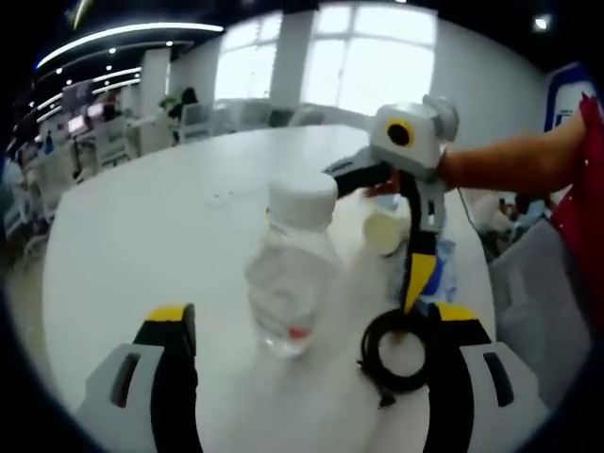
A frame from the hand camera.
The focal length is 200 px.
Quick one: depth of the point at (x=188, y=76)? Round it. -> 3.44 meters.
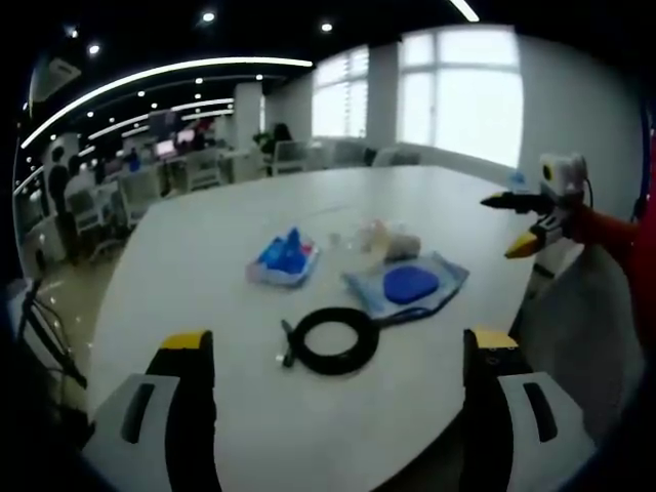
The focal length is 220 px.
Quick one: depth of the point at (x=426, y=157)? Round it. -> 2.59 meters.
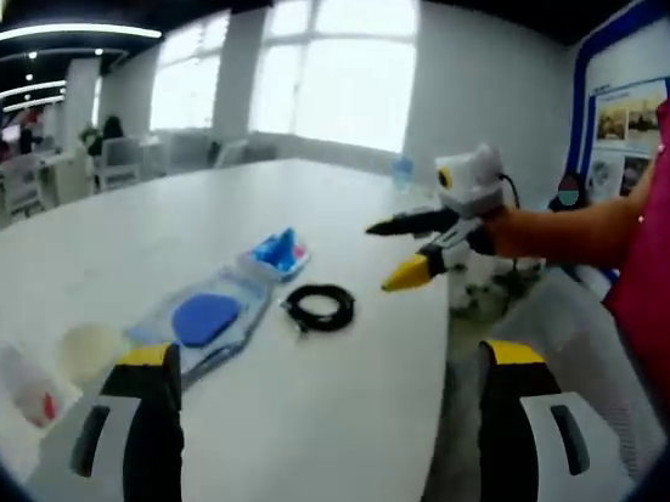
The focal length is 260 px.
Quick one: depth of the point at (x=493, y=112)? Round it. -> 1.76 meters.
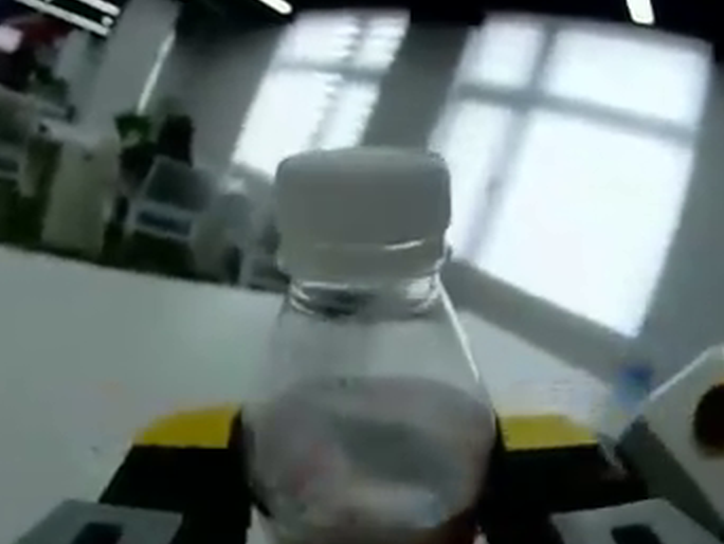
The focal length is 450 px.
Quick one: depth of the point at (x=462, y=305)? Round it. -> 2.83 meters.
